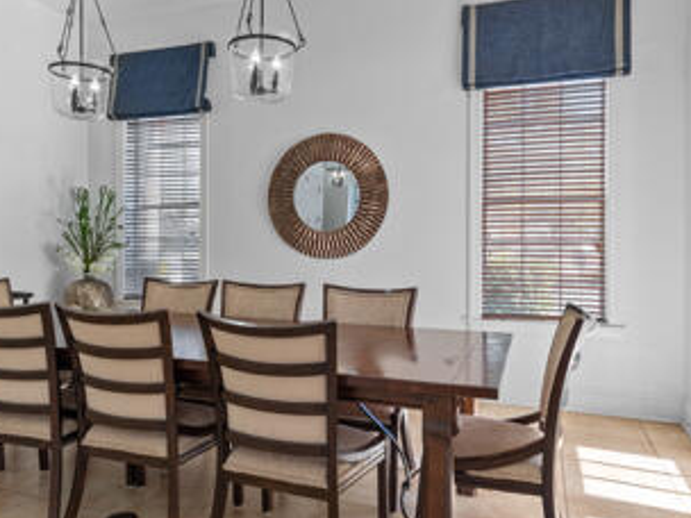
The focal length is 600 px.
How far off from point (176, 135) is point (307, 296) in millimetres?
1924

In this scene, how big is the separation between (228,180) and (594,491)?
11.5ft

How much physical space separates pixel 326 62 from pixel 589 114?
6.54 ft

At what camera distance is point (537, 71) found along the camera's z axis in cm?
418

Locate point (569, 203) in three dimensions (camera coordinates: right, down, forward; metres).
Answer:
(1.54, -0.40, 4.26)

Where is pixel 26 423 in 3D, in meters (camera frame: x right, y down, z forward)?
(-1.37, 0.70, 2.49)

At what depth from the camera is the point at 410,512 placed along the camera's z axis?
2726 millimetres

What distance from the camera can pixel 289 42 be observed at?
268 cm

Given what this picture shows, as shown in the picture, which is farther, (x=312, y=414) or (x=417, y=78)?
(x=417, y=78)

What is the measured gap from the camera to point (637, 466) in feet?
11.0

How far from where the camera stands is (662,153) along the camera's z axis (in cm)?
404

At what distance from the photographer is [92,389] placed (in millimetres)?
2351

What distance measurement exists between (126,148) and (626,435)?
15.3ft

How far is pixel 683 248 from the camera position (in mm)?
4033

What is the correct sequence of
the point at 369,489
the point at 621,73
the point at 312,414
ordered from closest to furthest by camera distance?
the point at 312,414 < the point at 369,489 < the point at 621,73

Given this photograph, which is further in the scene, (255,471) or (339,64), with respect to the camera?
(339,64)

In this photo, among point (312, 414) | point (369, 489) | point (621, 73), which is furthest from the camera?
point (621, 73)

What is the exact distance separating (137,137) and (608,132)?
3.97 meters

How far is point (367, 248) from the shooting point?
4.67 m

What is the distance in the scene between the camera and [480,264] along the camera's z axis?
4.45 m

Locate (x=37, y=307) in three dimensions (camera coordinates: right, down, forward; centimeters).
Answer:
(-121, 19, 226)

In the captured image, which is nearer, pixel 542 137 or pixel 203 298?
pixel 203 298

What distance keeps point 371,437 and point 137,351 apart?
3.14 ft
